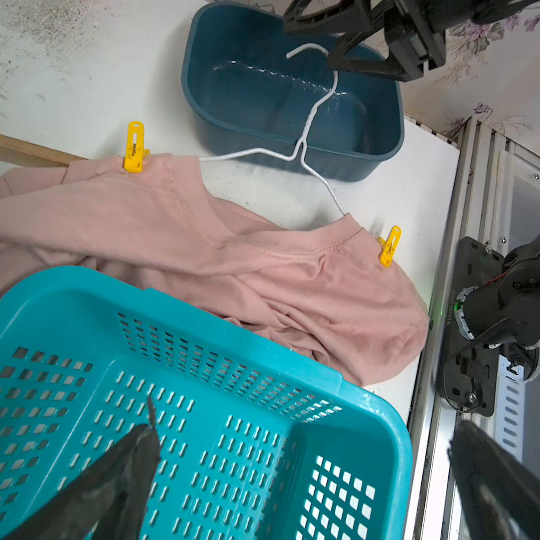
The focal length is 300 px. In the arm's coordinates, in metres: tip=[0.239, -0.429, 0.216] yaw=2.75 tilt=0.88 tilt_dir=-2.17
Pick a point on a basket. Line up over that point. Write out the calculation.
Basket: at (285, 451)
Where the gripper would land: (252, 410)
Offset right in the image ≈ 0.033 m
Offset up in the image ≈ -0.032 m
Image right, in the arm's axes = (cos(yaw), sin(yaw)) = (cos(2.75), sin(2.75)) = (-0.924, 0.382)
Image up, in the arm's axes = (-sin(yaw), cos(yaw)) = (-0.382, -0.924)
Move = offset right × image right + offset up × image up = 0.033 × (-0.924, 0.382) + (-0.032) × (-0.382, -0.924) = (-0.018, 0.042) m
Goal = tip + move = (0.239, -0.429) + (-0.018, 0.042) = (0.221, -0.387) m
Distance to move = √((-0.018)² + 0.042²) = 0.046 m
Lined up before the move (within 0.02 m)? 0.046 ≥ 0.02, so no
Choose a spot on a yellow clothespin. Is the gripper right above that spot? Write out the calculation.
Yellow clothespin: at (390, 244)
Where the gripper would land: (252, 410)
Offset right in the image ≈ 0.140 m
Offset up in the image ≈ 0.158 m
Image right, in the arm's axes = (cos(yaw), sin(yaw)) = (cos(2.75), sin(2.75)) = (-0.924, 0.382)
Image up, in the arm's axes = (-sin(yaw), cos(yaw)) = (-0.382, -0.924)
Move = offset right × image right + offset up × image up = 0.140 × (-0.924, 0.382) + 0.158 × (-0.382, -0.924) = (-0.190, -0.093) m
Goal = tip + move = (0.239, -0.429) + (-0.190, -0.093) = (0.049, -0.522) m
Distance to move = √((-0.190)² + (-0.093)²) = 0.212 m
Lined up (within 0.02 m)? 0.212 ≥ 0.02, so no
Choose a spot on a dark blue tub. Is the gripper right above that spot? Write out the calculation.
Dark blue tub: at (253, 92)
Where the gripper would land: (252, 410)
Offset right in the image ≈ -0.022 m
Offset up in the image ≈ 0.348 m
Image right, in the arm's axes = (cos(yaw), sin(yaw)) = (cos(2.75), sin(2.75)) = (-0.924, 0.382)
Image up, in the arm's axes = (-sin(yaw), cos(yaw)) = (-0.382, -0.924)
Move = offset right × image right + offset up × image up = -0.022 × (-0.924, 0.382) + 0.348 × (-0.382, -0.924) = (-0.113, -0.330) m
Goal = tip + move = (0.239, -0.429) + (-0.113, -0.330) = (0.126, -0.759) m
Distance to move = √((-0.113)² + (-0.330)²) = 0.349 m
Lined up (within 0.02 m)? 0.349 ≥ 0.02, so no
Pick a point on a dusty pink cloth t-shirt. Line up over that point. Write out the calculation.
Dusty pink cloth t-shirt: at (307, 287)
Where the gripper would land: (252, 410)
Offset right in the image ≈ 0.043 m
Offset up in the image ≈ 0.102 m
Image right, in the arm's axes = (cos(yaw), sin(yaw)) = (cos(2.75), sin(2.75)) = (-0.924, 0.382)
Image up, in the arm's axes = (-sin(yaw), cos(yaw)) = (-0.382, -0.924)
Move = offset right × image right + offset up × image up = 0.043 × (-0.924, 0.382) + 0.102 × (-0.382, -0.924) = (-0.079, -0.078) m
Goal = tip + move = (0.239, -0.429) + (-0.079, -0.078) = (0.160, -0.507) m
Distance to move = √((-0.079)² + (-0.078)²) = 0.111 m
Lined up before the move (within 0.02 m)? 0.111 ≥ 0.02, so no
